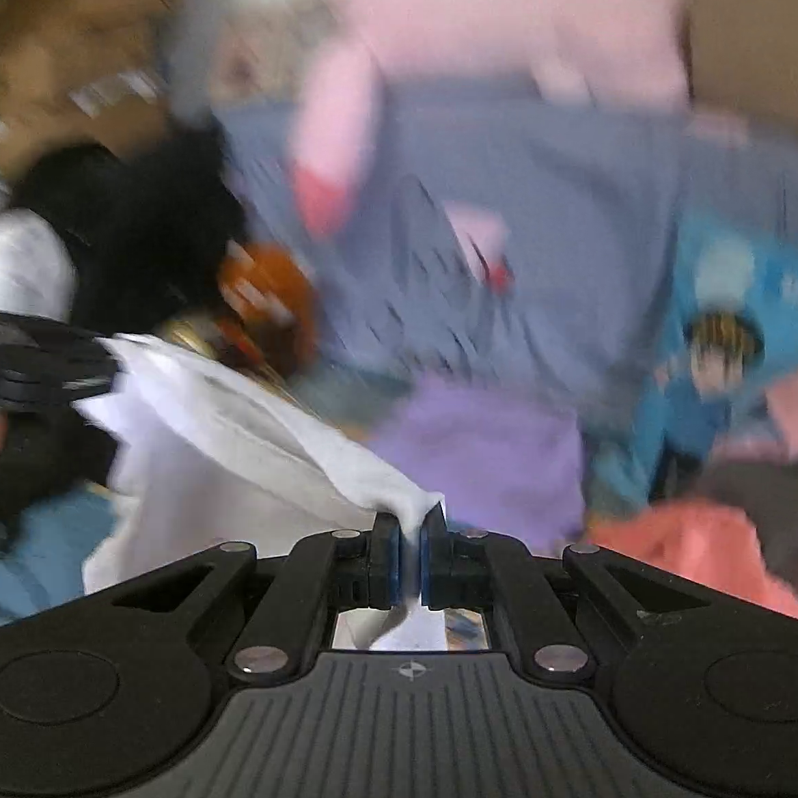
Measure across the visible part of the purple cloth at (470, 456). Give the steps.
Actual size ≈ 25.7 cm
Opposite edges: (378, 430), (581, 488)
Size in pixels = √((581 - 378)² + (488 - 430)²) = 211 px
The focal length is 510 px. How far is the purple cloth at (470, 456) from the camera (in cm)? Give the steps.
Depth = focal length × actual size / size in pixels = 510 × 25.7 / 211 = 62.1 cm
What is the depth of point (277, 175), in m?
0.918
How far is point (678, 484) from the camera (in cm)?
50.2
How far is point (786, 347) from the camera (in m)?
0.447
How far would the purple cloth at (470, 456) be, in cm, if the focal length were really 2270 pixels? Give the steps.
Depth = focal length × actual size / size in pixels = 2270 × 25.7 / 211 = 276.5 cm
